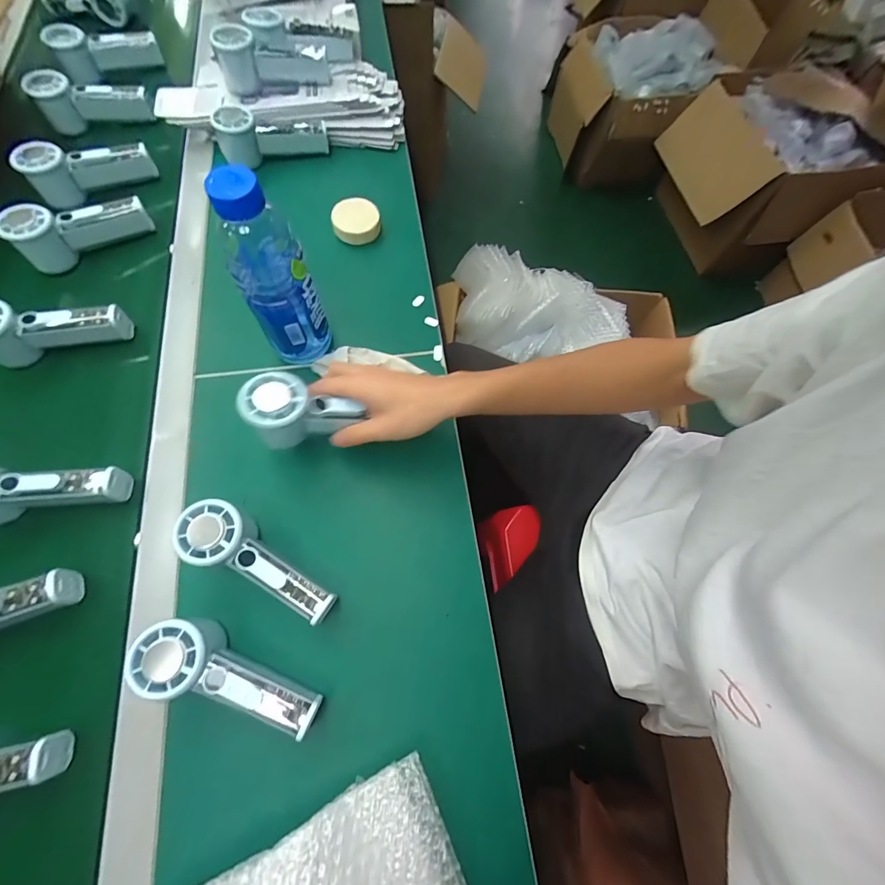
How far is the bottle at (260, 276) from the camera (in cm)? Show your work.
Edges: (218, 166), (315, 361)
Real size ≈ 21.9 cm
Size in the image = √((315 − 218)² + (361 − 166)²) = 218 px
Focal length ≈ 400 px
Depth = focal length × real size / size in the image = 400 × 21.9 / 218 = 40.2 cm
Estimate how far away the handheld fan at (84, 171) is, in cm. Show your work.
Edges: (10, 167), (158, 170)
Real size ≈ 20.8 cm
Size in the image = √((158 − 10)² + (170 − 167)²) = 148 px
Depth = focal length × real size / size in the image = 400 × 20.8 / 148 = 56.2 cm
